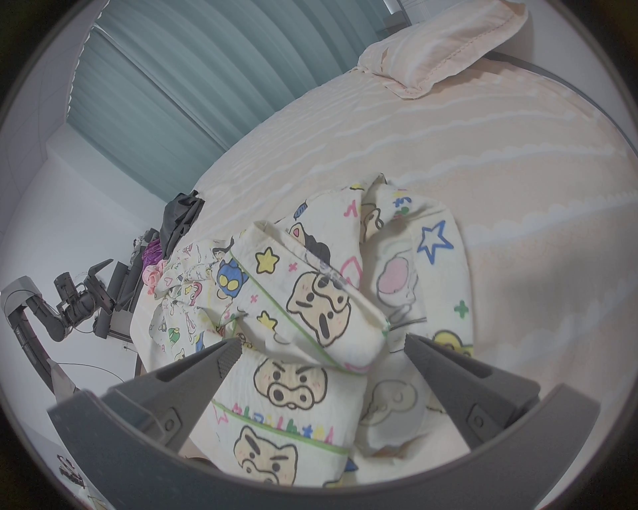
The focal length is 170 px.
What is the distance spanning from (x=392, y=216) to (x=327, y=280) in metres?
0.062

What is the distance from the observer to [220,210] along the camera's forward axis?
0.400 meters

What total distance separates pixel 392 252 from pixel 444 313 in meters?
0.060

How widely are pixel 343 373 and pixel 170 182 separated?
2.712 metres

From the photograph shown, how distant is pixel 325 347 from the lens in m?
0.101

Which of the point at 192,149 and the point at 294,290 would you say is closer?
the point at 294,290

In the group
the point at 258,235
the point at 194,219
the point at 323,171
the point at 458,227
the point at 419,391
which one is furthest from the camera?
the point at 194,219

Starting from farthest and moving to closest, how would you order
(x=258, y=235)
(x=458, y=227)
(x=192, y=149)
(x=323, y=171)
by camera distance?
(x=192, y=149) → (x=323, y=171) → (x=258, y=235) → (x=458, y=227)

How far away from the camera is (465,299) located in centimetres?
7.0

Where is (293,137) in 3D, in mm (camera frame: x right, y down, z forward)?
(-62, -292, 373)

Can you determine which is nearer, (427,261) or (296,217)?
(427,261)

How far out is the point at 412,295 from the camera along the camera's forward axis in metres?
0.101

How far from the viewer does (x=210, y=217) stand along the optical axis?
1.386ft

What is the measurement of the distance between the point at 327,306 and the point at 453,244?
8.8cm

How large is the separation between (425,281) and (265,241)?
0.127 meters

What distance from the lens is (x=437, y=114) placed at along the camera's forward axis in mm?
165

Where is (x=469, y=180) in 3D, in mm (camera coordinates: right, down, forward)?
(129, -65, 111)

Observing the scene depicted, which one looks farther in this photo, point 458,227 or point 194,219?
point 194,219

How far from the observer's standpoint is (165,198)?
1.926 metres

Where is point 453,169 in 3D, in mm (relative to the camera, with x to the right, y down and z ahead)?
(124, -79, 123)

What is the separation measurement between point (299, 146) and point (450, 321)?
369 mm

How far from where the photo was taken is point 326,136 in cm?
27.5

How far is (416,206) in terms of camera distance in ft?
0.330
